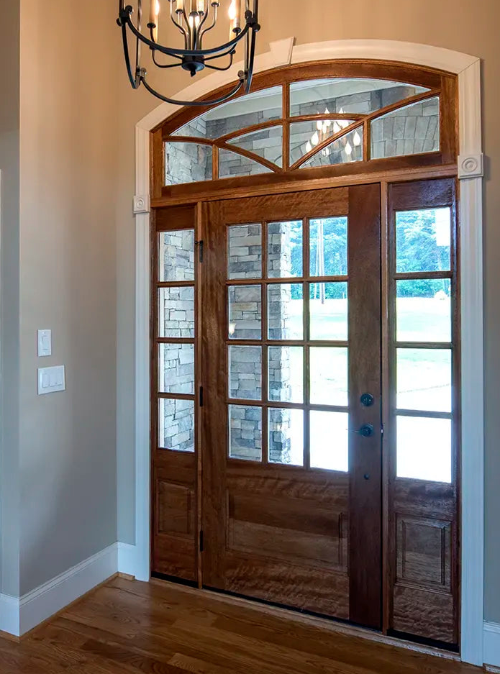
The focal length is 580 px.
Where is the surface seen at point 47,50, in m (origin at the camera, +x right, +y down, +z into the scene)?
(-1.03, -1.46, 2.78)

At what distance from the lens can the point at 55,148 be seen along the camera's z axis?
2.87 metres

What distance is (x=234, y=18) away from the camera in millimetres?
1907

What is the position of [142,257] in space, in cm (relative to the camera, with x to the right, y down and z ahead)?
(-61, -45, 326)

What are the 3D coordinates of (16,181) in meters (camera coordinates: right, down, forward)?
(-1.12, -0.74, 2.67)

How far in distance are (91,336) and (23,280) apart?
576 mm

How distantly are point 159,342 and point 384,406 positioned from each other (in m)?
1.27

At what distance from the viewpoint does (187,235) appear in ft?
10.4

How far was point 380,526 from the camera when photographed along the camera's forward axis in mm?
2821

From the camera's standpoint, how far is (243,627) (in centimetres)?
295

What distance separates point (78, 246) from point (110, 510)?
59.5 inches

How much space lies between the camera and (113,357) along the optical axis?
3373 millimetres

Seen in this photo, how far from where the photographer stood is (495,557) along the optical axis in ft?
8.60

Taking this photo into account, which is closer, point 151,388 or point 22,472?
point 22,472

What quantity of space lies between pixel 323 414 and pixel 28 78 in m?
2.19

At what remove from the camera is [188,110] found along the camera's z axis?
122 inches

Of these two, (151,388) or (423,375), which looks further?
(151,388)

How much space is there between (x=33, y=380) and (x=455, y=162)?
2.20 metres

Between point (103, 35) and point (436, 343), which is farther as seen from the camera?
point (103, 35)

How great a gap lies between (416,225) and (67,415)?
1.98 meters

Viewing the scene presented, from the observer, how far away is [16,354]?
2.73m
